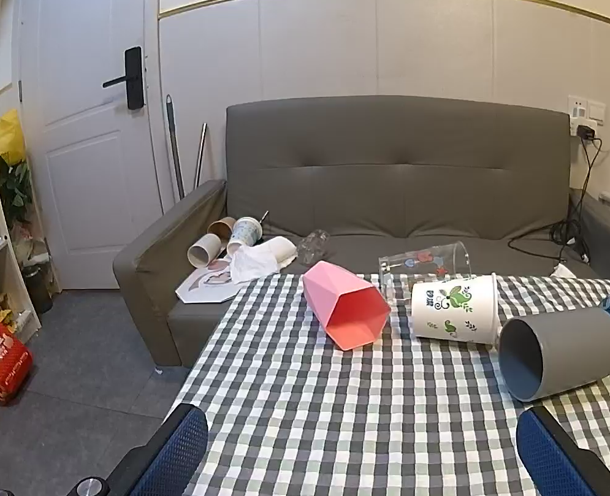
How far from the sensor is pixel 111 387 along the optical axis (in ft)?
3.499

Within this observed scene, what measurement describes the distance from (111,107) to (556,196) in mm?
1712

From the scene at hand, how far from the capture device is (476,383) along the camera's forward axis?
28.8 centimetres

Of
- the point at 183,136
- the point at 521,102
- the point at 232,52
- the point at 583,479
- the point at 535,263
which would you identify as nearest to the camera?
the point at 583,479

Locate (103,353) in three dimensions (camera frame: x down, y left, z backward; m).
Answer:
(0.362, 0.771, -1.241)

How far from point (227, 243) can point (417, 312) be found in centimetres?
89.4

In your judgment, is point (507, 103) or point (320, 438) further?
point (507, 103)

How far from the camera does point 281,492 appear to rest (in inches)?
8.37

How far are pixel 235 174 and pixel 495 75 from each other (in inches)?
37.48

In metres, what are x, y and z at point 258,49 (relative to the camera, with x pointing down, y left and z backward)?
(-0.700, 0.184, -1.195)

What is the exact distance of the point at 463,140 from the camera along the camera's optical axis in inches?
42.99

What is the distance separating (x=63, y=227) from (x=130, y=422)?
3.785 ft

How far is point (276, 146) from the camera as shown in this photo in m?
1.216

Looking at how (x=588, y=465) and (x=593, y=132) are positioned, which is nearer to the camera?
(x=588, y=465)

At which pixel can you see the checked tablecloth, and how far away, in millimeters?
[363, 464], 229 millimeters

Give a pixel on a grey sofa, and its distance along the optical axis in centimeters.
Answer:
(394, 188), 116.6 centimeters

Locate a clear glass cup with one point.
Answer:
(425,262)

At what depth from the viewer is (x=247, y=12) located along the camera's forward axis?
1149 mm

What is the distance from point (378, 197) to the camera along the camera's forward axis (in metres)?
1.181

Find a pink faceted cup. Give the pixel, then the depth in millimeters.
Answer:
(348, 305), 343 millimeters

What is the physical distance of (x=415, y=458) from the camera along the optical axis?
22.6cm

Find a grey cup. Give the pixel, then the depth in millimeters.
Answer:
[560,354], 228 millimeters
